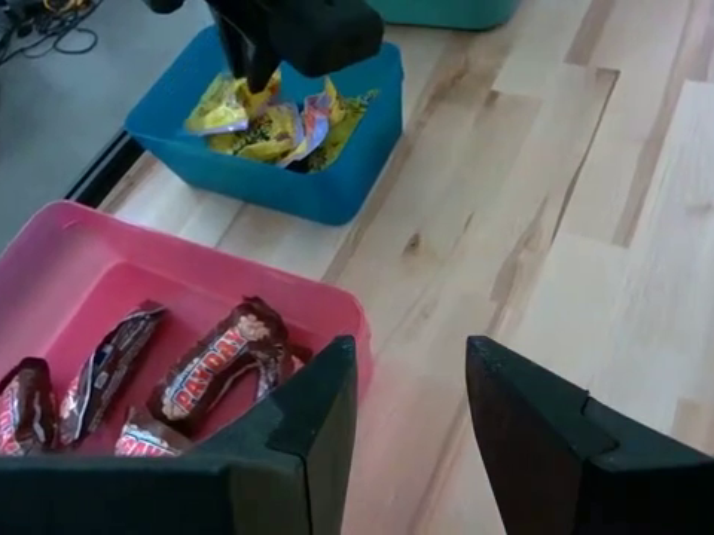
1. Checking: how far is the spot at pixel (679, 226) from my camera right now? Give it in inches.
About 11.4 inches.
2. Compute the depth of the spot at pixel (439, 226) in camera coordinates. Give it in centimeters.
About 33.1 centimeters.
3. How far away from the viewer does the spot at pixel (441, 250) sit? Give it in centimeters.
About 32.1 centimeters.
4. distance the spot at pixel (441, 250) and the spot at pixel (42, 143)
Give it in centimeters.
About 218.6 centimeters.
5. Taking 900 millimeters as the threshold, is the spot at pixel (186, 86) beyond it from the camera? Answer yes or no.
No.
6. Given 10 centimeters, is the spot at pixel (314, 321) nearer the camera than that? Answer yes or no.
No.
